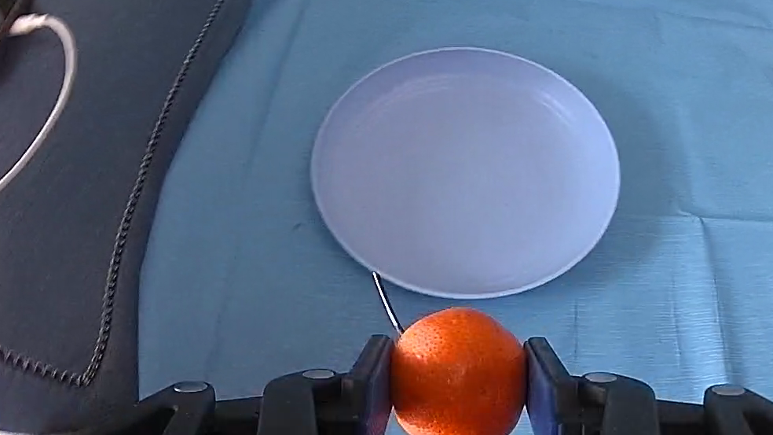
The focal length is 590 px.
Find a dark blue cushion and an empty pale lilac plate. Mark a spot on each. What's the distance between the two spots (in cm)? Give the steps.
Dark blue cushion: at (86, 77), depth ≈ 29.0 cm
Empty pale lilac plate: at (464, 171), depth ≈ 38.9 cm
Offset in the image plane ≈ 23.2 cm
Depth offset = 38.9 − 29.0 = 9.9 cm
Straight-line distance = √(offset in the image plane² + depth offset²) = √(23.2² + 9.9²) = 25.2 cm
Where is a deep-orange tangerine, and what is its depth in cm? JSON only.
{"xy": [459, 380], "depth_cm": 12.2}
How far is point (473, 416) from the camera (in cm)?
12.2
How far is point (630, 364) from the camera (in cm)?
32.9
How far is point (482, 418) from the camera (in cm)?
12.2
